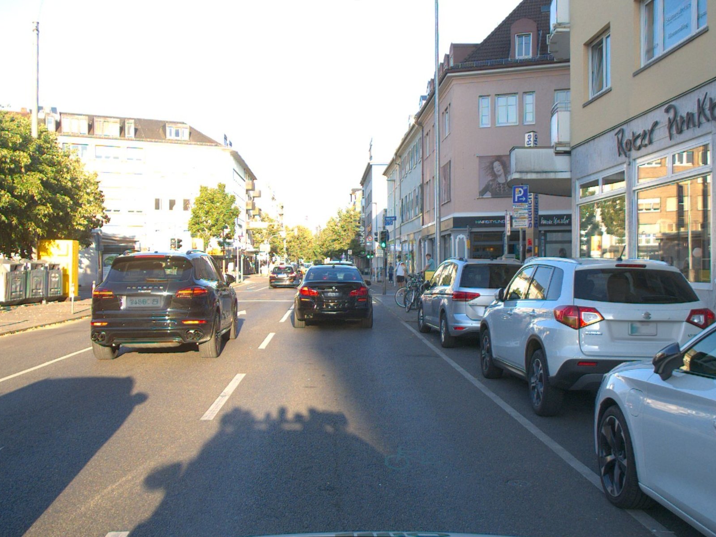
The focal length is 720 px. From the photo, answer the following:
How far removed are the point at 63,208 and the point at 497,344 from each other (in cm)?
2573

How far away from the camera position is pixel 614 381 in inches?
190

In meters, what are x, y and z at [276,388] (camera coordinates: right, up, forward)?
(-1.00, -1.40, 8.83)

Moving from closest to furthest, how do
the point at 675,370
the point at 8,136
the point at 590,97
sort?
the point at 675,370 → the point at 590,97 → the point at 8,136

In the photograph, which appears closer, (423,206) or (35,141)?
(35,141)

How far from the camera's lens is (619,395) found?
477cm

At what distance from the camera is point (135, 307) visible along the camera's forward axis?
10700 mm

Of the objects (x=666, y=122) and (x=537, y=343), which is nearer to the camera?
(x=537, y=343)

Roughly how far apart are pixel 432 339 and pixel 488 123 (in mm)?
25319

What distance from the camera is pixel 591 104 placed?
1822 cm

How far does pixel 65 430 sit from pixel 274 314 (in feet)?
49.0

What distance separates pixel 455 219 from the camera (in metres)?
38.3

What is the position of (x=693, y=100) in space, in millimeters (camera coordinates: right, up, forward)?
(6115, 2909, 13181)

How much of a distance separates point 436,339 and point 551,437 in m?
8.12

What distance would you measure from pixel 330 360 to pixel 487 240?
33.1m

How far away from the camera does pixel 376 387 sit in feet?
29.7

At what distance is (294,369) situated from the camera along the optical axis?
412 inches

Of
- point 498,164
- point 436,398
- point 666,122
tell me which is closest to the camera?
point 436,398

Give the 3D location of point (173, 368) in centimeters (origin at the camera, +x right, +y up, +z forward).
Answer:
(-268, -139, 1053)

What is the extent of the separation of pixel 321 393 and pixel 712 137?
852 centimetres

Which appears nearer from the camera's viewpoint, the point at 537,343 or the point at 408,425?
the point at 408,425

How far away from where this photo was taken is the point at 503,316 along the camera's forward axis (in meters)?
9.24

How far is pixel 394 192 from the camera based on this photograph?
72.5 metres
